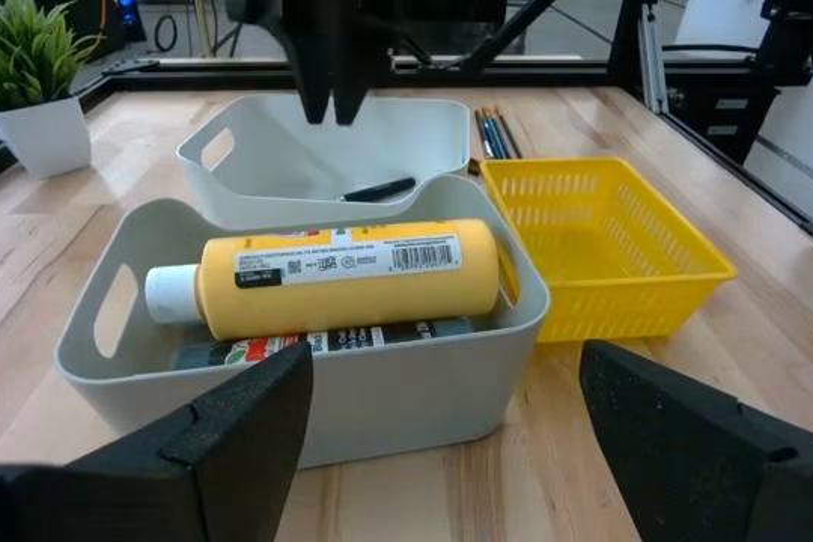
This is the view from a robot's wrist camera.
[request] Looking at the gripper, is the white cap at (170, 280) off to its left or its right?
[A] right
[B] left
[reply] B
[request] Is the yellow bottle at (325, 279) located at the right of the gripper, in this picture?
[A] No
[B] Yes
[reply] A
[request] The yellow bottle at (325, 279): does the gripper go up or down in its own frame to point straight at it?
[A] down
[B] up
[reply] A
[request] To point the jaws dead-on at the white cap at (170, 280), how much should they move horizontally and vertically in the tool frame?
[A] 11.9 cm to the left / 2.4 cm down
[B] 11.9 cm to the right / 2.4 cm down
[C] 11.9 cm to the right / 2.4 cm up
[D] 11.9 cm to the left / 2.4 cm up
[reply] A
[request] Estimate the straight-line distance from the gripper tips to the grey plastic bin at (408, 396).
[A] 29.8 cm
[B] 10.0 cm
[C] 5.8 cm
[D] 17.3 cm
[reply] B
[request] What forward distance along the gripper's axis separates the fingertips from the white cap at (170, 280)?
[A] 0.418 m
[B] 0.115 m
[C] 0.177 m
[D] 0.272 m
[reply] B
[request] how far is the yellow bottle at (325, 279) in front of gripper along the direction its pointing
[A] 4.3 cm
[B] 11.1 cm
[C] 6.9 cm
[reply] B
